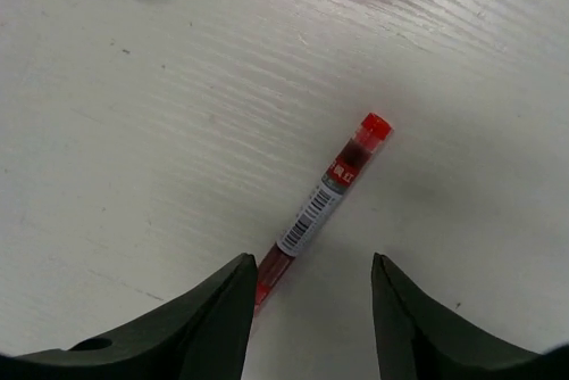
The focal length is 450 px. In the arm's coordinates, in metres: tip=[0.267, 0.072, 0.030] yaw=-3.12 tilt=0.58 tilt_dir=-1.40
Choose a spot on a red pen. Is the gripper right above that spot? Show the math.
Red pen: pixel (326, 197)
Spot straight below the gripper: (320, 241)
Offset right in the picture ~ 0.002 m
Offset up in the picture ~ 0.019 m
Picture right, in the arm's axes = (cos(yaw), sin(yaw)) = (cos(-3.12), sin(-3.12)) = (-1.000, -0.022)
Picture up, in the arm's axes = (-sin(yaw), cos(yaw)) = (0.022, -1.000)
Move = offset right * picture right + offset up * picture up = 0.002 * (-1.000, -0.022) + 0.019 * (0.022, -1.000) = (-0.002, -0.019) m
Goal = tip + move = (0.267, 0.072) + (-0.002, -0.019) = (0.265, 0.053) m
Length of the move = sqrt((-0.002)**2 + (-0.019)**2) = 0.019 m
Lined up (within 0.02 m)? 0.019 < 0.02, so yes
